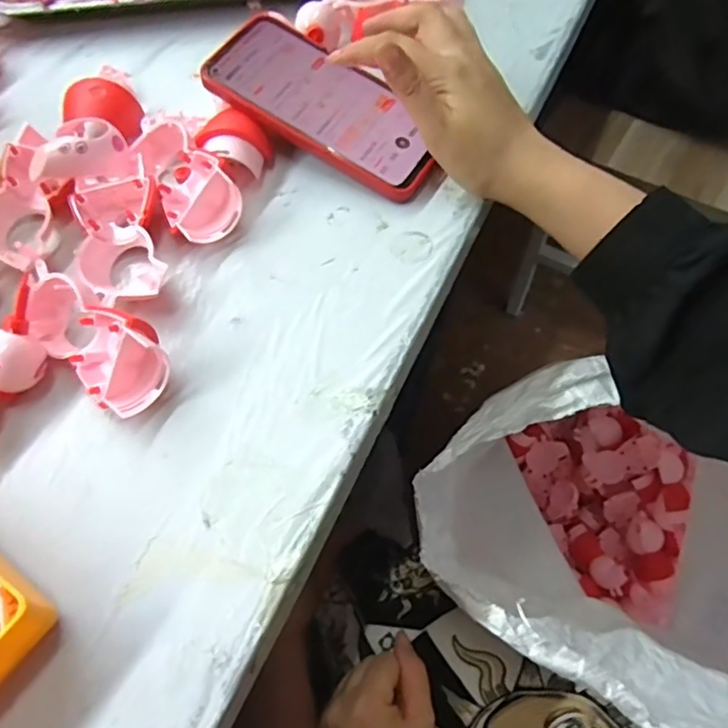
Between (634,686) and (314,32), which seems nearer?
(634,686)

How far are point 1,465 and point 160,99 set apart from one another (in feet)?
1.047

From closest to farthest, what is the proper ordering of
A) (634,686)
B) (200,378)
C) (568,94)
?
1. (200,378)
2. (634,686)
3. (568,94)

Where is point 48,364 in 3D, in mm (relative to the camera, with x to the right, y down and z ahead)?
(-181, 0, 338)

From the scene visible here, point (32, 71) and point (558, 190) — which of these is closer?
point (558, 190)

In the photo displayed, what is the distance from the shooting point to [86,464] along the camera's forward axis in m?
0.312

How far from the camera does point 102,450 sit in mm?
315

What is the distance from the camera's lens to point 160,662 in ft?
0.869

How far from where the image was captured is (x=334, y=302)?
35.7 cm

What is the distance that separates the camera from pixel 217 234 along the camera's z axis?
1.231 feet

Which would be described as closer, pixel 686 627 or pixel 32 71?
pixel 32 71

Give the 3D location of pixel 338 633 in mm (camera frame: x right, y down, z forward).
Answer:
(-21, 217, 466)

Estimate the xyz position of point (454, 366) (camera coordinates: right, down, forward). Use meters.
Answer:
(0.179, 0.006, 1.172)

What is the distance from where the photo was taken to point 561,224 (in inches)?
14.39

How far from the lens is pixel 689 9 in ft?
2.396

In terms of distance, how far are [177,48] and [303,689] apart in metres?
0.515

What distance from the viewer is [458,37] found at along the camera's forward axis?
0.379 meters

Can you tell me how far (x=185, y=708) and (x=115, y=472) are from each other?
0.396 feet

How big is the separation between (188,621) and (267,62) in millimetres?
355

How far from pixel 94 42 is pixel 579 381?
1.519 ft

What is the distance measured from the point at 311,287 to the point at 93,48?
11.88 inches

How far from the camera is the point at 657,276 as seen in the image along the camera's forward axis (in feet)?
1.125

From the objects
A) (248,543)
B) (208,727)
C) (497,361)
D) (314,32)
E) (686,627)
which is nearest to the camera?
(208,727)
